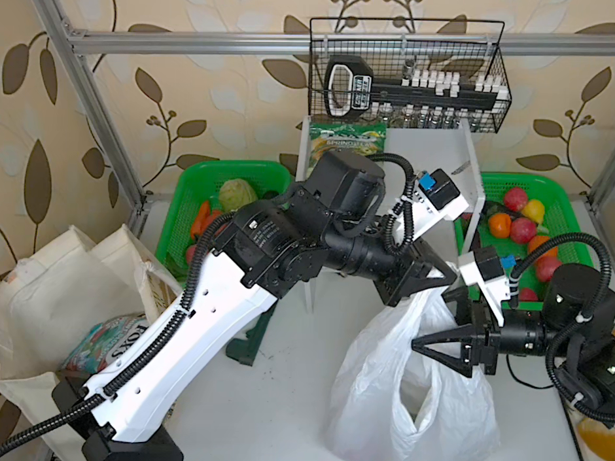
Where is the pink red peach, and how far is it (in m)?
(524, 231), 1.082 m
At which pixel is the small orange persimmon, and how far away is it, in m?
(500, 224), 1.103 m
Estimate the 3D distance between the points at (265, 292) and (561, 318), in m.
0.332
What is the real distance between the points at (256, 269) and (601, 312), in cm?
35.8
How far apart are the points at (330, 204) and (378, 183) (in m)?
0.054
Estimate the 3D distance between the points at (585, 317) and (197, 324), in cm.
39.7
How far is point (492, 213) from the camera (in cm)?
113.8
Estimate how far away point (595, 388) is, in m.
0.522
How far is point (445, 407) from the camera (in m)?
0.675
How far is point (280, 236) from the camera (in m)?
0.426
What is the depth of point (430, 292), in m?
0.579
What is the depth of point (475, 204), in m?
0.744
